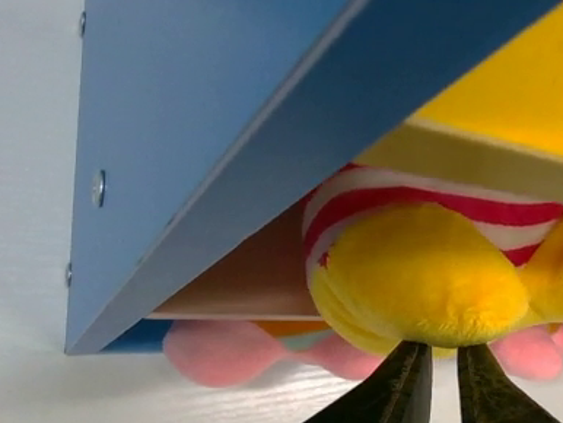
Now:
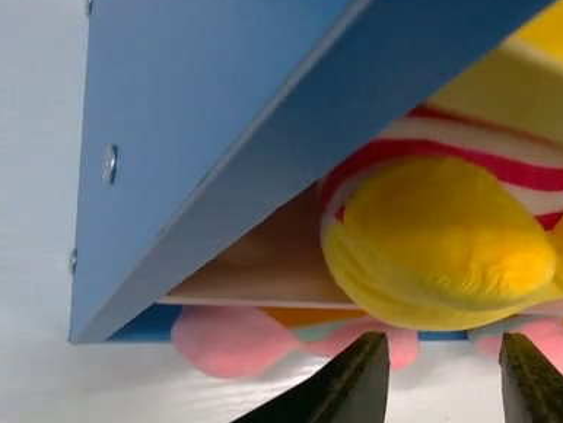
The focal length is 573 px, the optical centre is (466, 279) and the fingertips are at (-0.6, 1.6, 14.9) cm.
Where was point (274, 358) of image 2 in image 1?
[264, 366]
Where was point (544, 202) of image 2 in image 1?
[519, 236]
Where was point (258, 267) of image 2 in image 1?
[243, 285]
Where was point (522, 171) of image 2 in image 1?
[497, 210]
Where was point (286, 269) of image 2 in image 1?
[270, 286]
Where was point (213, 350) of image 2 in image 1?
[204, 361]
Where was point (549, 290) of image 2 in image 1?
[526, 319]
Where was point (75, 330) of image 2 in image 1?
[70, 341]
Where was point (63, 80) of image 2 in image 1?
[57, 100]
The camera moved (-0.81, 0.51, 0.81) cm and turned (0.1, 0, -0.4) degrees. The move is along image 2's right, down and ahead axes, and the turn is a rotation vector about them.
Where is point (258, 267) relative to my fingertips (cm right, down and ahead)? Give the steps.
Match in image 1: (243, 285)
Lens distortion: small
With the camera's turn undone = (243, 285) rotated by (-0.1, 0, 0.4) degrees = (243, 284)
Shift in y = 284 - 267 = 17 px
Pixels from centre = 284 - 279 = 5 px
Depth = (focal length * move down - pixels from centre * move ahead) / shift = (573 * 0.51 - 5 * 0.81) / 17 = (292.23 - 4.05) / 17 = 288.18 / 17 = 17.0 cm
Right of the camera = (x - centre x) * depth / focal length = (258 - 466) * 17.0 / 573 = -6.2 cm
Down from the camera = (y - centre y) * depth / focal length = (267 - 279) * 17.0 / 573 = -0.4 cm
From the fingertips = (right, down, depth) - fingertips = (-6.2, -0.4, 17.0) - (-0.6, 1.6, 14.9) = (-5.6, -2.0, 2.1) cm
Would the fingertips close on that exact spot? no
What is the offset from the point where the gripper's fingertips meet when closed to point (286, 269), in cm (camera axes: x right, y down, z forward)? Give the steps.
Match in image 1: (270, 286)
Lens distortion: small
With the camera's turn undone = (270, 286) rotated by (-0.1, 0, 0.4) degrees = (270, 286)
Shift in y = 286 - 269 = 17 px
Pixels from centre = 286 - 279 = 7 px
Depth = (focal length * move down - pixels from centre * move ahead) / shift = (573 * 0.51 - 7 * 0.81) / 17 = (292.23 - 5.67) / 17 = 286.56 / 17 = 16.9 cm
Right of the camera = (x - centre x) * depth / focal length = (286 - 466) * 16.9 / 573 = -5.3 cm
Down from the camera = (y - centre y) * depth / focal length = (269 - 279) * 16.9 / 573 = -0.3 cm
From the fingertips = (right, down, depth) - fingertips = (-5.3, -0.3, 16.9) - (-0.6, 1.6, 14.9) = (-4.7, -1.9, 2.0) cm
Would the fingertips close on that exact spot? no
